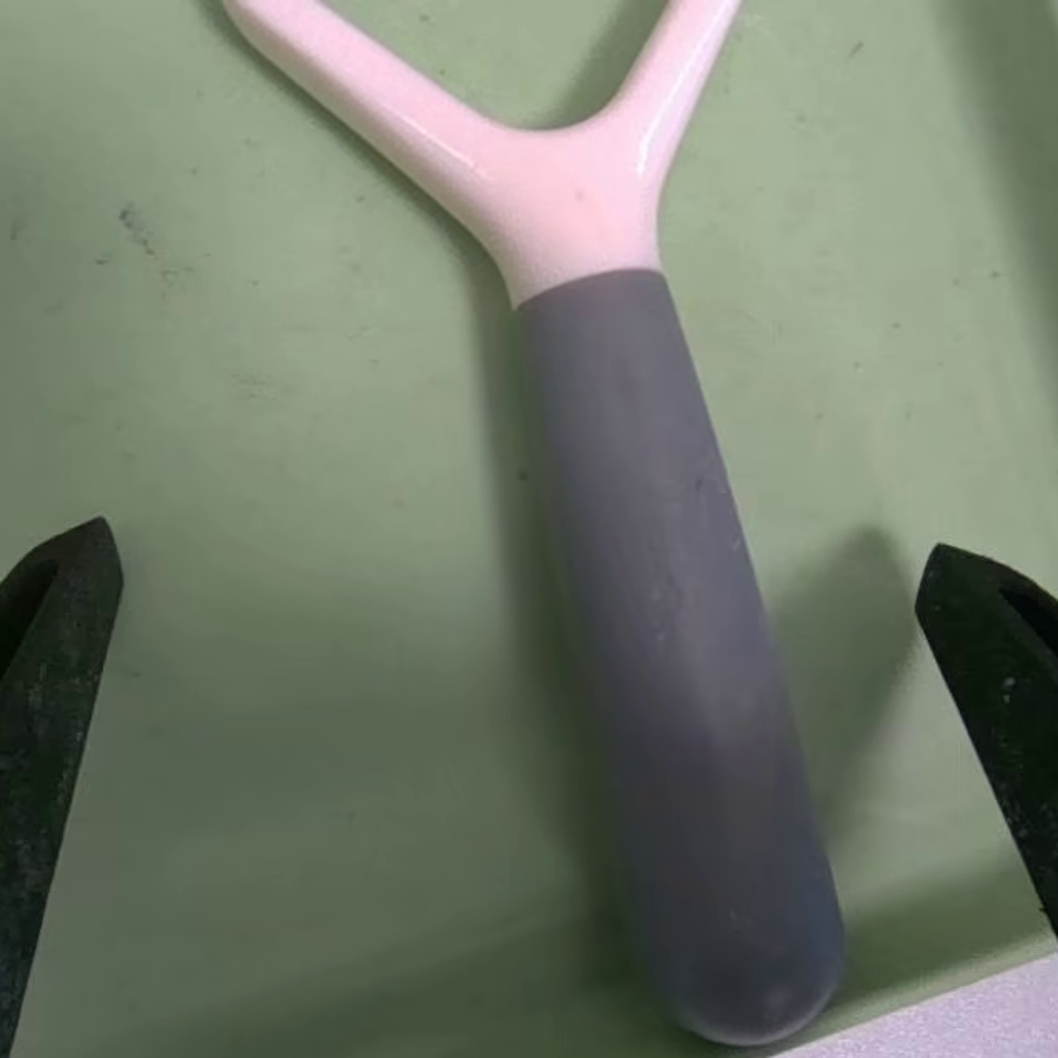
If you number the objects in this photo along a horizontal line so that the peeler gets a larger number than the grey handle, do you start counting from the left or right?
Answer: right
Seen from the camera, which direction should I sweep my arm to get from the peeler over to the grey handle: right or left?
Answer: right
